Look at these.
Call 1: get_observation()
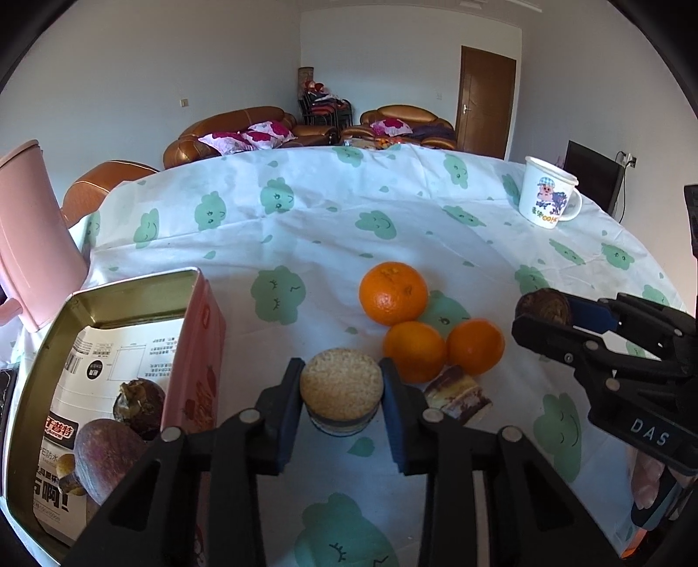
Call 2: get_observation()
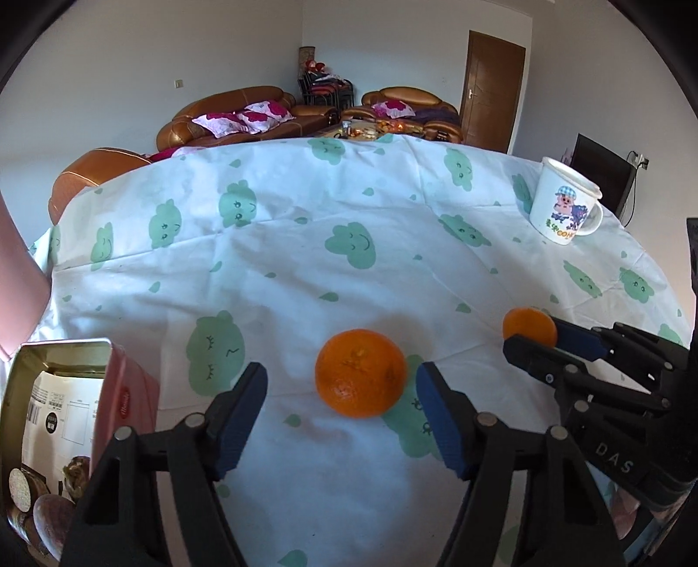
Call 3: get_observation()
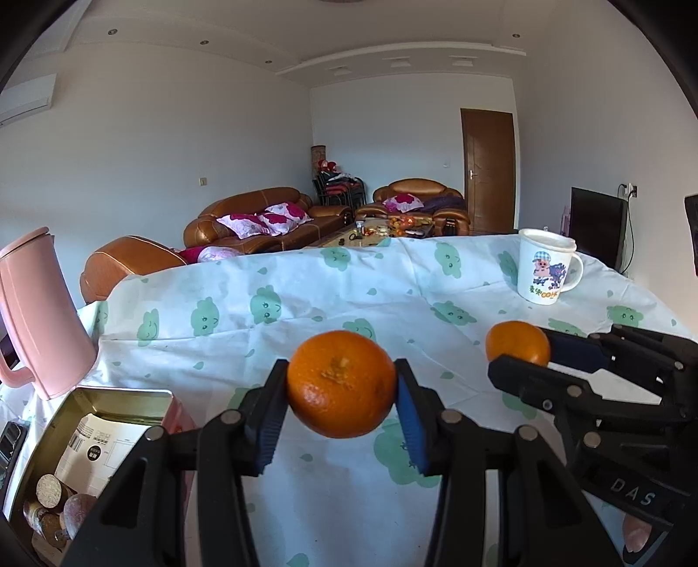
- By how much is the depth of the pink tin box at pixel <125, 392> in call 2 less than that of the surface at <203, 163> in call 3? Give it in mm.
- 2270 mm
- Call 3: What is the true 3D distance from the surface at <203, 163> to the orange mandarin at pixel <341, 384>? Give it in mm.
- around 3129 mm
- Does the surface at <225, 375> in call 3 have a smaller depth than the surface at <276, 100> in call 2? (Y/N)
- Y
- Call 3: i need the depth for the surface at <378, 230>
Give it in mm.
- around 2100 mm
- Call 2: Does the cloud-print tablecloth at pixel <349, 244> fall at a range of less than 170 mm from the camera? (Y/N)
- N
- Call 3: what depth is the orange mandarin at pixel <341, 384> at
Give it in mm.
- around 93 mm
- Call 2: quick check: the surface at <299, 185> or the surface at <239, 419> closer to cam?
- the surface at <239, 419>
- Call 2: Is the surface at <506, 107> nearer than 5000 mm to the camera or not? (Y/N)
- Y
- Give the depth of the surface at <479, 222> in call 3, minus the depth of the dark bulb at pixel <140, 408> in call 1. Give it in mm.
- 3722 mm
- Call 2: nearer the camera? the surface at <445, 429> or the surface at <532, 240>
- the surface at <445, 429>
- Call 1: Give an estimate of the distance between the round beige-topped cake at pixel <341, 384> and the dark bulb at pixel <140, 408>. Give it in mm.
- around 111 mm
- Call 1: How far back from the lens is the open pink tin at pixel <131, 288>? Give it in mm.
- around 155 mm
